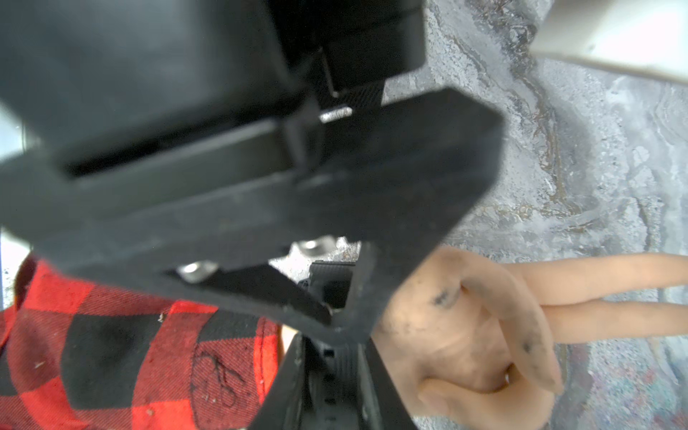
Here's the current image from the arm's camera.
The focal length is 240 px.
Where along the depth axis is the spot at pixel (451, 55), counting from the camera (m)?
0.197 meters
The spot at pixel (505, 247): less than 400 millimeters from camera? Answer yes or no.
Yes
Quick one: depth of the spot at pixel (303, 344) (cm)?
8.6 centimeters
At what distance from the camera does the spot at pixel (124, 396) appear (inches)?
5.2 inches
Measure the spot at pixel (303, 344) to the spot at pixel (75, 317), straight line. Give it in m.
0.148 meters
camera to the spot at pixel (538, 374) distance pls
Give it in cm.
10.7 centimeters
